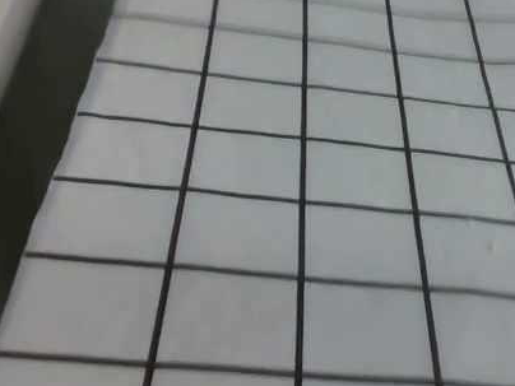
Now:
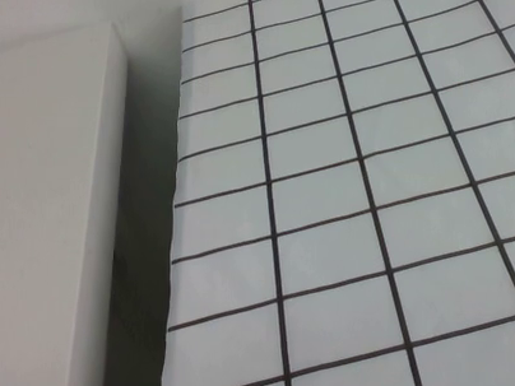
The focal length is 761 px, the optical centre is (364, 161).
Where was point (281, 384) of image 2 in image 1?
[160, 271]
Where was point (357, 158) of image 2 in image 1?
[301, 85]
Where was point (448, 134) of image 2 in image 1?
[396, 96]
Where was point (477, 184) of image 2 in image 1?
[410, 151]
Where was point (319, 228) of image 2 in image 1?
[243, 136]
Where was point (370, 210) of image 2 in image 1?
[300, 138]
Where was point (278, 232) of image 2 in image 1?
[200, 125]
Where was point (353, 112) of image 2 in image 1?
[310, 40]
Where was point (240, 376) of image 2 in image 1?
[119, 250]
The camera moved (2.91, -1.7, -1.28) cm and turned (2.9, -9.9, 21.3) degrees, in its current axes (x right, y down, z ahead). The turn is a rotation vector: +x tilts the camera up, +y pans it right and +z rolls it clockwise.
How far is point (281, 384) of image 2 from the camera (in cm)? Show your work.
Match in image 1: (160, 271)
Lens distortion: small
With the camera's turn undone = (160, 271) rotated by (-2.9, 9.9, -21.3) degrees = (351, 348)
Shift in x = 351 - 281 = 70 px
Pixels from centre = 351 - 364 = -13 px
Depth = (focal length × move right - pixels from centre × move ahead) / shift = (761 × 2.91 - (-13) × (-1.28)) / 70 = (2214.51 - 16.64) / 70 = 2197.87 / 70 = 31.4 cm
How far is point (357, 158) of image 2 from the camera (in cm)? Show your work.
Match in image 1: (301, 85)
Lens distortion: small
With the camera's turn undone = (301, 85) rotated by (-2.9, 9.9, -21.3) degrees = (414, 127)
Shift in x = 414 - 357 = 57 px
Pixels from centre = 414 - 364 = 50 px
Depth = (focal length × move right - pixels from centre × move ahead) / shift = (761 × 2.91 - 50 × (-1.28)) / 57 = (2214.51 - (-64)) / 57 = 2278.51 / 57 = 40.0 cm
